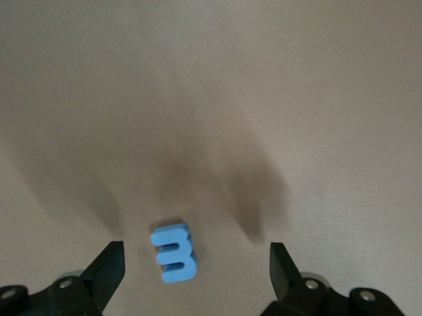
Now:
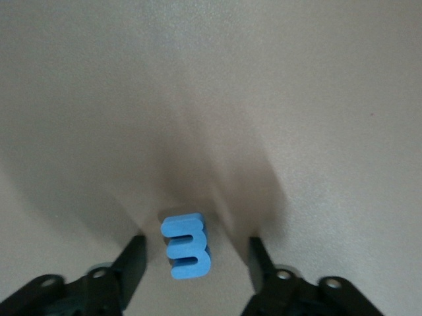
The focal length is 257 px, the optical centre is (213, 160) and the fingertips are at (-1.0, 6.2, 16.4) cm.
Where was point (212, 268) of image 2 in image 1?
[198, 272]
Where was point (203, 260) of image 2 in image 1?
[189, 265]
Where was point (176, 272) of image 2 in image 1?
[166, 276]
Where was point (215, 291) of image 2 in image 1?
[203, 293]
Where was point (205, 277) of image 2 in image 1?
[192, 280]
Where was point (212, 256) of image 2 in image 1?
[199, 260]
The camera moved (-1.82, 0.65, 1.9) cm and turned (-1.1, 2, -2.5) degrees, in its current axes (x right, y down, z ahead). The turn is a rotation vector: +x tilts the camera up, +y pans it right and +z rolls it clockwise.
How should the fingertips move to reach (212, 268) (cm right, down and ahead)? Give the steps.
Match in image 1: (198, 272)
Lens distortion: small
Corrected for the turn = (198, 272) rotated by (1.1, -2, 2.5) degrees = (184, 266)
Shift in x = 184 − 212 = -28 px
Pixels from centre = 184 − 213 = -29 px
Depth = (focal length × move right − pixels from centre × move ahead) / shift = (257 × (-1.82) − (-29) × 1.9) / (-28) = (-467.74 − (-55.1)) / (-28) = -412.64 / (-28) = 14.7 cm
Right of the camera = (x − centre x) × depth / focal length = (212 − 213) × 14.7 / 257 = -0.1 cm
Down from the camera = (y − centre y) × depth / focal length = (268 − 160) × 14.7 / 257 = 6.2 cm
Offset = (right, down, depth) − fingertips = (-0.1, 6.2, 14.7) − (-1.0, 6.2, 16.4) = (0.9, 0.0, -1.7) cm
Between the fingers? yes
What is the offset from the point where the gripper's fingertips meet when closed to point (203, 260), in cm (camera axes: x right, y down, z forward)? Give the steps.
Match in image 1: (189, 265)
Lens distortion: small
Corrected for the turn = (189, 265) rotated by (1.1, -2, 2.5) degrees = (176, 258)
Shift in x = 176 − 203 = -27 px
Pixels from centre = 176 − 213 = -37 px
Depth = (focal length × move right − pixels from centre × move ahead) / shift = (257 × (-1.82) − (-37) × 1.9) / (-27) = (-467.74 − (-70.3)) / (-27) = -397.44 / (-27) = 14.7 cm
Right of the camera = (x − centre x) × depth / focal length = (203 − 213) × 14.7 / 257 = -0.6 cm
Down from the camera = (y − centre y) × depth / focal length = (260 − 160) × 14.7 / 257 = 5.7 cm
Offset = (right, down, depth) − fingertips = (-0.6, 5.7, 14.7) − (-1.0, 6.2, 16.4) = (0.4, -0.5, -1.7) cm
Between the fingers? yes
